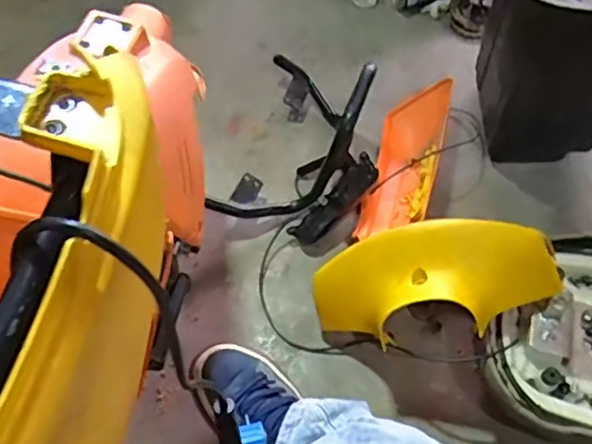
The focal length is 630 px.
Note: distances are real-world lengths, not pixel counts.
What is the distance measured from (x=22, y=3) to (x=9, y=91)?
109.4 cm

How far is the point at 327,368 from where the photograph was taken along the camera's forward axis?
829 mm

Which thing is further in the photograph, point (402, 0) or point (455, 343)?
point (402, 0)

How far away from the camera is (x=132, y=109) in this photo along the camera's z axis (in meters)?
0.32

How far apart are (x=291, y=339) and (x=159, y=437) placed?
210mm

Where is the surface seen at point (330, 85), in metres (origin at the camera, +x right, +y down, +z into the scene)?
(0.059, -0.234, 1.082)

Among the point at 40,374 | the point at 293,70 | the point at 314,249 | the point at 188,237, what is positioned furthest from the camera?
the point at 293,70

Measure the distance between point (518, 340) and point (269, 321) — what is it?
1.067 feet

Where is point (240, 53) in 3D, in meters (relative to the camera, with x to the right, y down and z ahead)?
(-0.102, -0.310, 1.161)

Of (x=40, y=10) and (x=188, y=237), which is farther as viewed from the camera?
(x=40, y=10)

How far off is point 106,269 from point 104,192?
3.5cm

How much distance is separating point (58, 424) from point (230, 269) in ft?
2.10

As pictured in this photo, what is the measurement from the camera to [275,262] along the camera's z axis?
3.014 feet

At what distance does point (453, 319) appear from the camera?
2.779 ft

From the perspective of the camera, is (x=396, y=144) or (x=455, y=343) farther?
(x=396, y=144)

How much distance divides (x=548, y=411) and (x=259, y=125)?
2.084 ft

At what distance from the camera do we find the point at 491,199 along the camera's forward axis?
989 mm

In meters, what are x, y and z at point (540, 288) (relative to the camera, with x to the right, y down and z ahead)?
(0.287, 0.079, 0.740)

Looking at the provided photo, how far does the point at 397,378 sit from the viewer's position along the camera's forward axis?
2.753ft

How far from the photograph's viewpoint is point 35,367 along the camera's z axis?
25.5cm

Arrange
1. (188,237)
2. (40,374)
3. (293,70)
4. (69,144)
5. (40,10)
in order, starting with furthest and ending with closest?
(40,10), (293,70), (188,237), (69,144), (40,374)

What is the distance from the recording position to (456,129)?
107.5cm

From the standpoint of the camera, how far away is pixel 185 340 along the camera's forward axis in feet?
2.80
